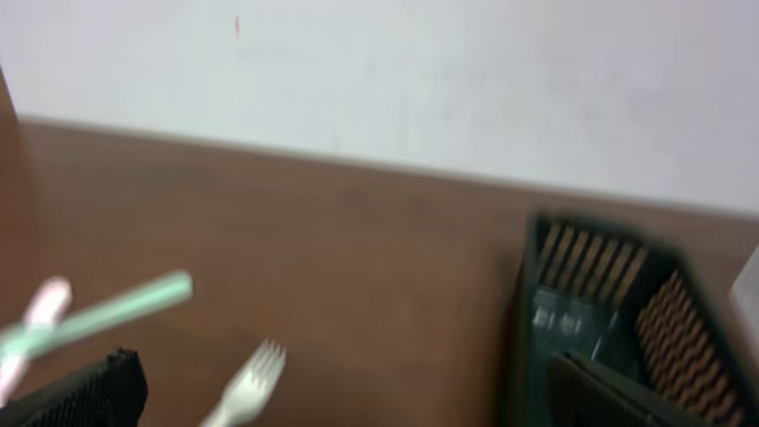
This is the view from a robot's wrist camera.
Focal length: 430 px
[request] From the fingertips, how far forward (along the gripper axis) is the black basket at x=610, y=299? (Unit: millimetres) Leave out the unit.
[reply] 245
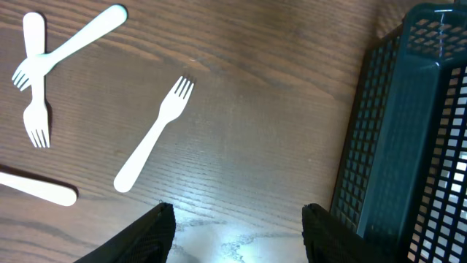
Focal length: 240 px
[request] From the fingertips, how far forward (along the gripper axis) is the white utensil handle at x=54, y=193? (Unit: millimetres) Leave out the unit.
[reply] 156
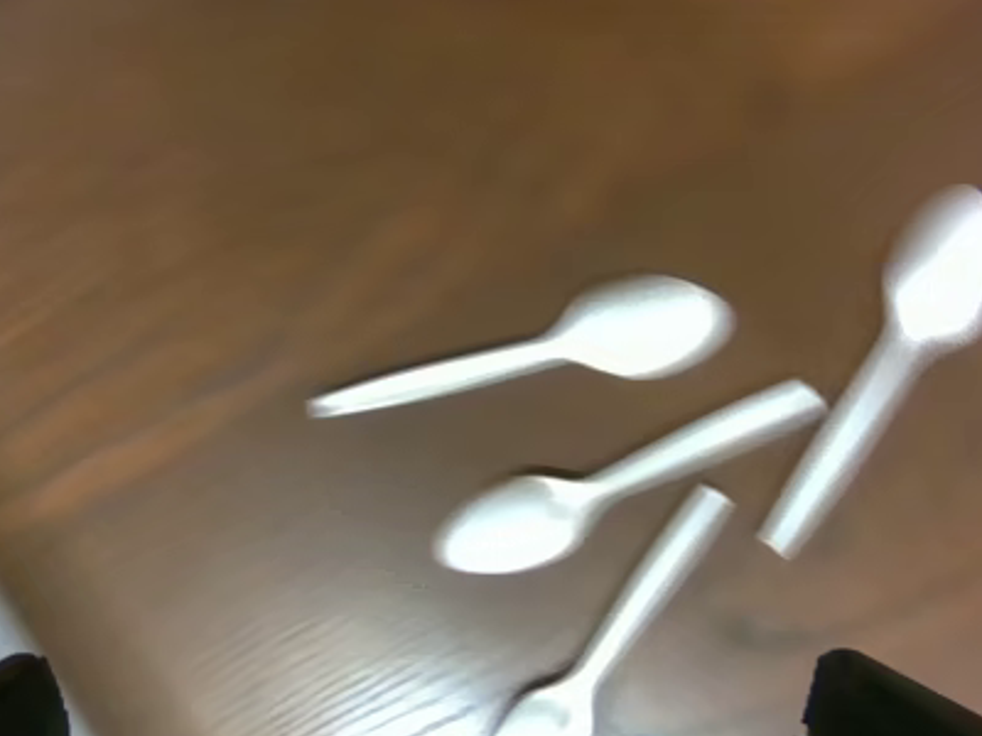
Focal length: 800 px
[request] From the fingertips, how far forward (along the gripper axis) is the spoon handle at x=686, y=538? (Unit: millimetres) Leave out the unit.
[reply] 222
